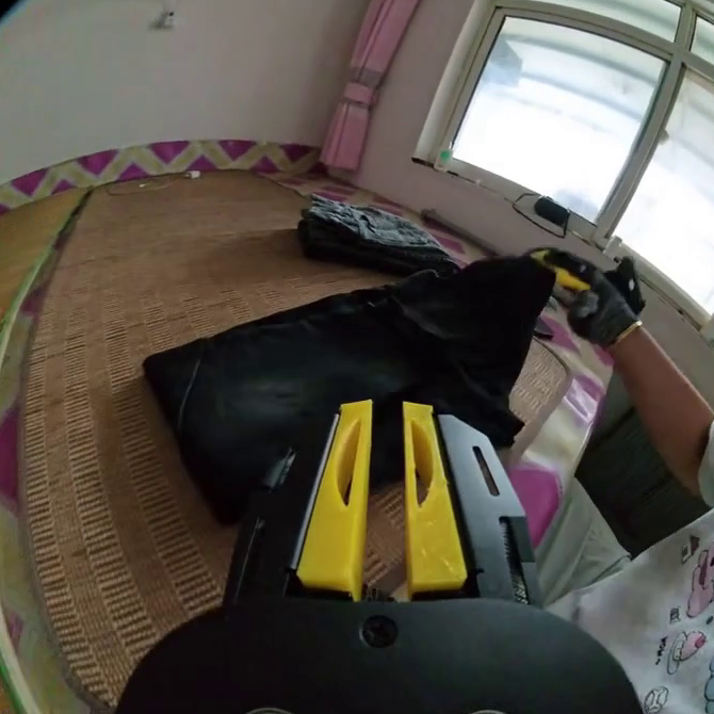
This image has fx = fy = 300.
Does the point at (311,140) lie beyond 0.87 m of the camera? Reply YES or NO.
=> YES
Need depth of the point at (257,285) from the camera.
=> 0.588 m
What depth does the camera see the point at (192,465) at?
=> 0.278 m
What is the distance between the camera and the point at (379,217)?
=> 0.895 m
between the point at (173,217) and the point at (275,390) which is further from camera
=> the point at (173,217)
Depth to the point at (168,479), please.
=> 0.263 m
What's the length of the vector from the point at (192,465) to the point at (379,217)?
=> 0.854 m
